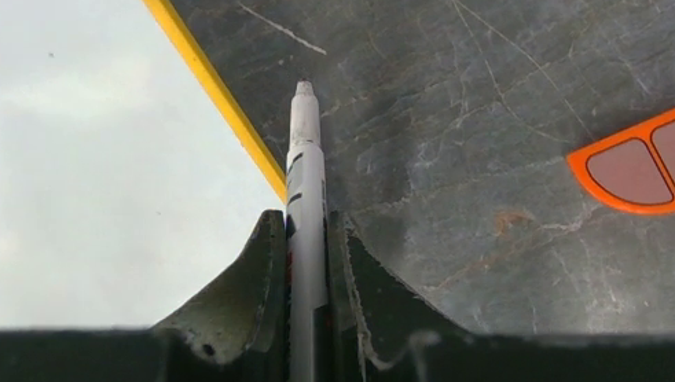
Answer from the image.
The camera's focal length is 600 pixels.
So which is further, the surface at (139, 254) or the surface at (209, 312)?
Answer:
surface at (139, 254)
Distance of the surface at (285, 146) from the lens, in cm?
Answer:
34.0
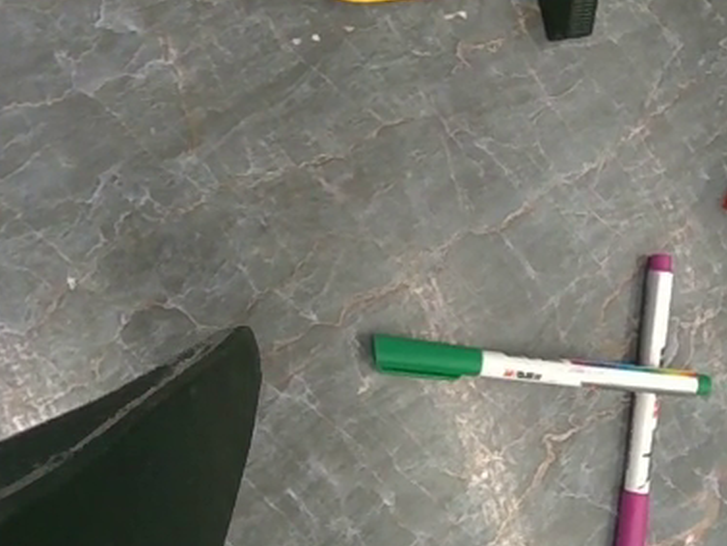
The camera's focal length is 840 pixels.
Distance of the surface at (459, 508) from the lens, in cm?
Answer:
32.8
